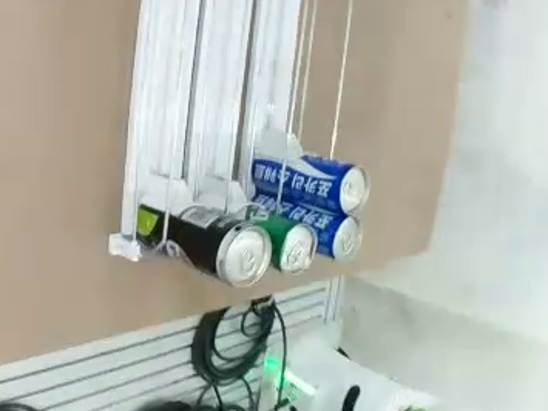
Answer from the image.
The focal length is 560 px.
<question>Give me the range from the camera to the white ribbed can rack located at [216, 57].</question>
<answer>Estimated at 0.57 m.</answer>
<question>How far is the spot at [42, 319] from where the picture was taken?</question>
<answer>About 0.49 m from the camera.</answer>
<question>For this image, is the spot at [102, 104] less than 0.74 m away from the camera? (Y/N)</question>
<answer>Y.</answer>
<question>How far off is the white ribbed can rack located at [216, 57] from the spot at [497, 125]?</question>
<answer>Roughly 1.56 m.</answer>
<question>Estimate how far the spot at [412, 382] lies from the spot at [102, 104] in the physical scene.</question>
<answer>That's roughly 1.96 m.</answer>
<question>Of the spot at [508, 27] and the spot at [311, 362], which one is farther from the camera?</question>
<answer>The spot at [508, 27] is further away.</answer>
